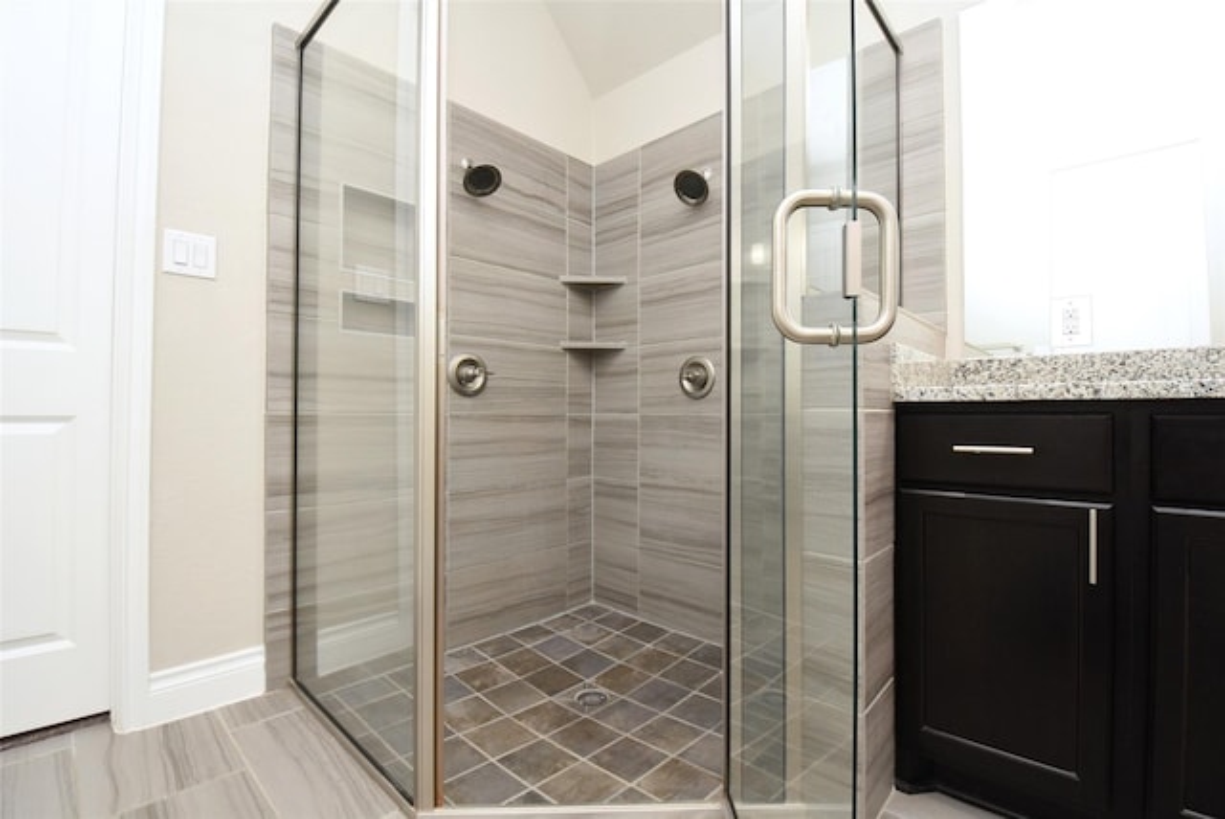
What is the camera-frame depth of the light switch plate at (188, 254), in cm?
145.2
